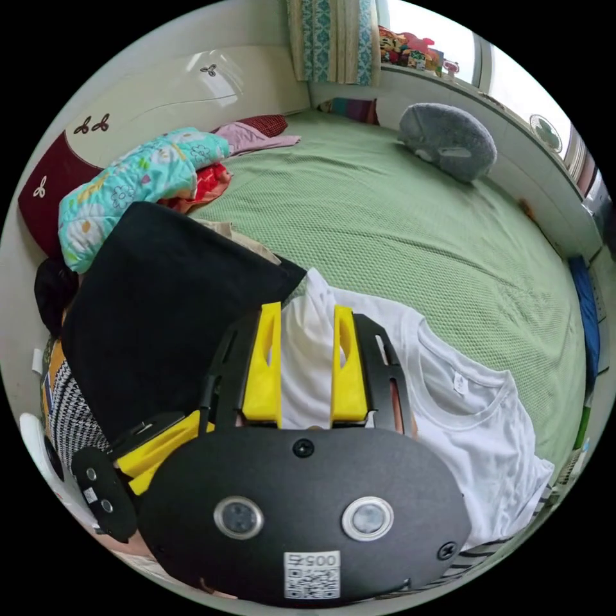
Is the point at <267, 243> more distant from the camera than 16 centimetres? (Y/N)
Y
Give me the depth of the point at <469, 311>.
Around 23.6 centimetres
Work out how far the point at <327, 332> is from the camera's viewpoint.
Around 20.6 centimetres
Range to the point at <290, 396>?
Around 18.6 centimetres
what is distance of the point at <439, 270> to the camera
Around 27.3 centimetres
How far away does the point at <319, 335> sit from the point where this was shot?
Around 20.3 centimetres
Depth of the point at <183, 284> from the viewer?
Around 15.9 centimetres
